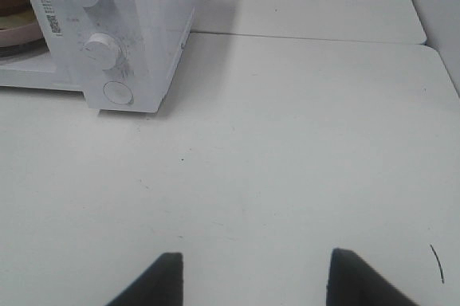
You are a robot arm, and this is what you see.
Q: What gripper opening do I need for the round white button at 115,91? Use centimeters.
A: 3.6 cm
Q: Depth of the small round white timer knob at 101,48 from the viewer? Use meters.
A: 0.440 m
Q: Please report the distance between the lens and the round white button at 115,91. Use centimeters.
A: 50.3 cm
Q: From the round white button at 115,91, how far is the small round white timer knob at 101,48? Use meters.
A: 0.071 m
